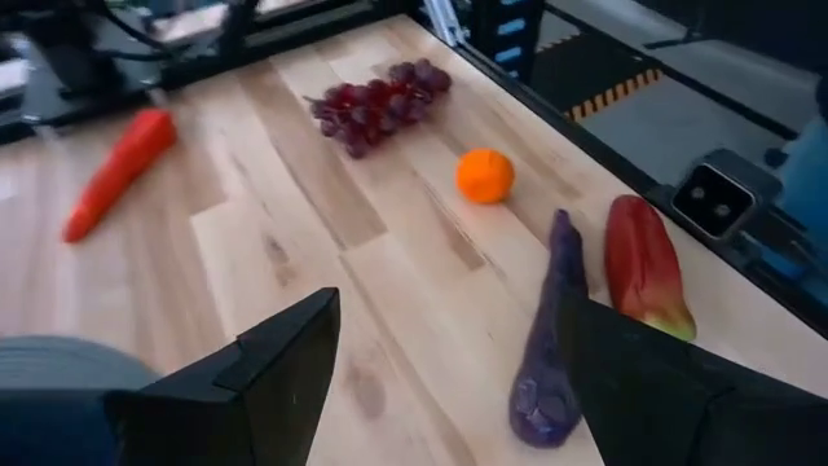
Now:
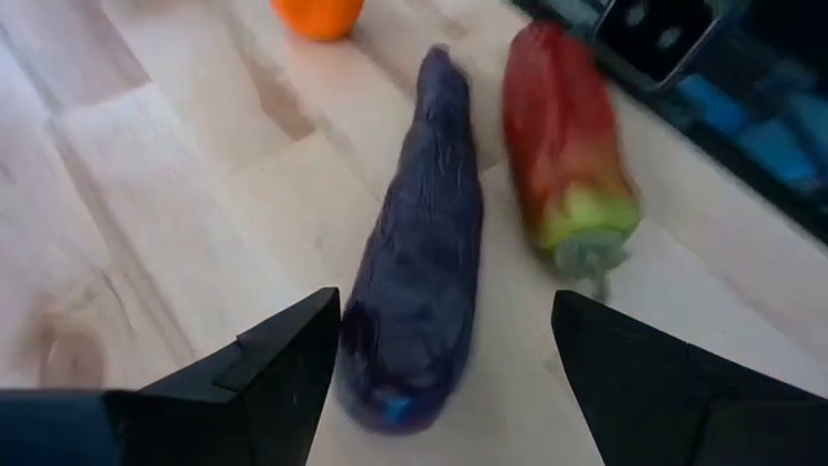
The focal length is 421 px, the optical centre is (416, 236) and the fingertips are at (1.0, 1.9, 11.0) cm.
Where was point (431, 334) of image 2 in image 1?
[565, 394]
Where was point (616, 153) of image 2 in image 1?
[681, 290]
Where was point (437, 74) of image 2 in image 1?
[562, 235]
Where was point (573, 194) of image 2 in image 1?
[650, 317]
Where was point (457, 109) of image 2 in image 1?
[575, 260]
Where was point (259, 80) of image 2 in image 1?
[448, 230]
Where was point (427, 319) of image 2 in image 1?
[565, 386]
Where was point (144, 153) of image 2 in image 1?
[390, 276]
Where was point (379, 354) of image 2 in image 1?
[542, 401]
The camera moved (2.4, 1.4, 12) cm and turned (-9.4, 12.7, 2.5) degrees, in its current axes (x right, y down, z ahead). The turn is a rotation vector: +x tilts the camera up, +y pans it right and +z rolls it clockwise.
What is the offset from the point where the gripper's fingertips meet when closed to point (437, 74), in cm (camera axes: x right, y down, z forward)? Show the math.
Same point in image 1: (562, 235)
Lens distortion: small
Without the rotation = (562, 235) rotated by (9.4, -12.7, -2.5) degrees = (463, 163)
Disparity in y = 163 − 74 = 89 px
Pixels from centre = 163 − 236 = -73 px
Depth = (focal length × move down − pixels from centre × move ahead) / disparity = (421 × 1.4 − (-73) × 12) / 89 = (589.4 − (-876)) / 89 = 1465.4 / 89 = 16.5 cm
Right of the camera = (x − centre x) × depth / focal length = (437 − 416) × 16.5 / 421 = 0.8 cm
Down from the camera = (y − centre y) × depth / focal length = (74 − 236) × 16.5 / 421 = -6.3 cm
From the fingertips = (right, down, depth) − fingertips = (0.8, -6.3, 16.5) − (1.0, 1.9, 11.0) = (-0.2, -8.2, 5.5) cm
Would closing now pinch that exact spot? no
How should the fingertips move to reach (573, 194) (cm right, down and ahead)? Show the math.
Same point in image 1: (650, 317)
Lens distortion: small
Without the rotation = (650, 317) rotated by (9.4, -12.7, -2.5) degrees = (539, 235)
Disparity in y = 235 − 194 = 41 px
Pixels from centre = 235 − 236 = -1 px
Depth = (focal length × move down − pixels from centre × move ahead) / disparity = (421 × 1.4 − (-1) × 12) / 41 = (589.4 − (-12)) / 41 = 601.4 / 41 = 14.7 cm
Right of the camera = (x − centre x) × depth / focal length = (573 − 416) × 14.7 / 421 = 5.5 cm
Down from the camera = (y − centre y) × depth / focal length = (194 − 236) × 14.7 / 421 = -1.5 cm
From the fingertips = (right, down, depth) − fingertips = (5.5, -1.5, 14.7) − (1.0, 1.9, 11.0) = (4.5, -3.4, 3.7) cm
Would closing now pinch that exact spot? no
